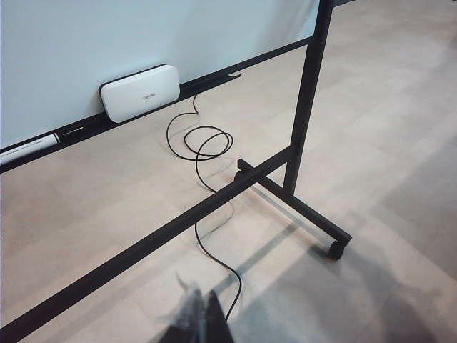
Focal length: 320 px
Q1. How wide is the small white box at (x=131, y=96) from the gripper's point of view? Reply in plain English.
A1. Looks like 59 mm.

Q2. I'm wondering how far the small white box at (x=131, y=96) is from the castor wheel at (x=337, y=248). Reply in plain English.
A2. Close to 849 mm.

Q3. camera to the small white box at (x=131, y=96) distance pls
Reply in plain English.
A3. Estimated at 495 mm.

